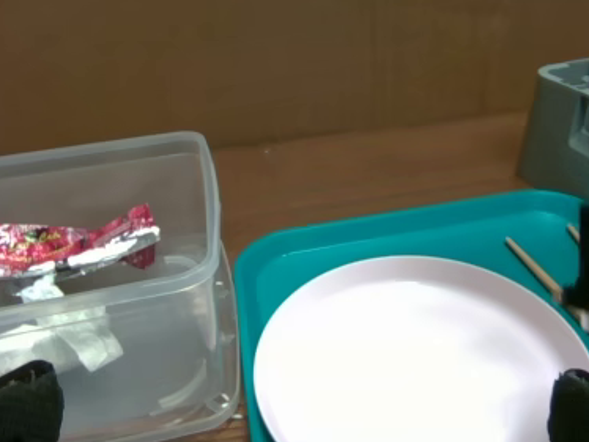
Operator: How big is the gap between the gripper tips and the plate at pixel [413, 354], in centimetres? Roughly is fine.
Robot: 23 centimetres
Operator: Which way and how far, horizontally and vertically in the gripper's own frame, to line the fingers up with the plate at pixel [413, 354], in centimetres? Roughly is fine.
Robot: right: 6 centimetres / down: 14 centimetres
